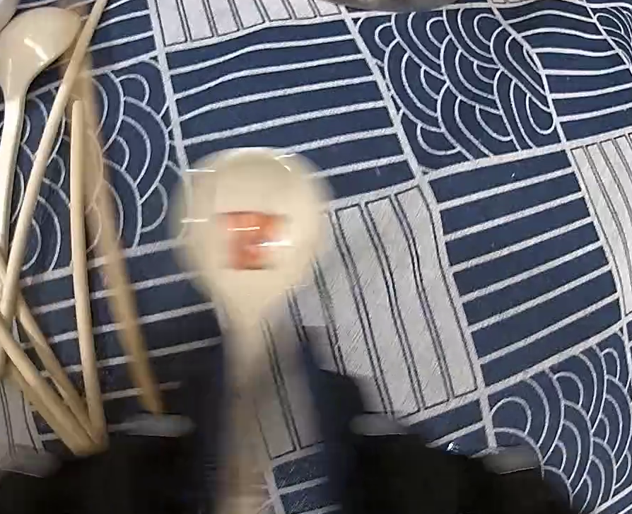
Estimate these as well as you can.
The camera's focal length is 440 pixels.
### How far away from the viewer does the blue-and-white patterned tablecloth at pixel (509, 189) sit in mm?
148mm

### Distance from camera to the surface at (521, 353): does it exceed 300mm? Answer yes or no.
No

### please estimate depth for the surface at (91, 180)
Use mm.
131mm

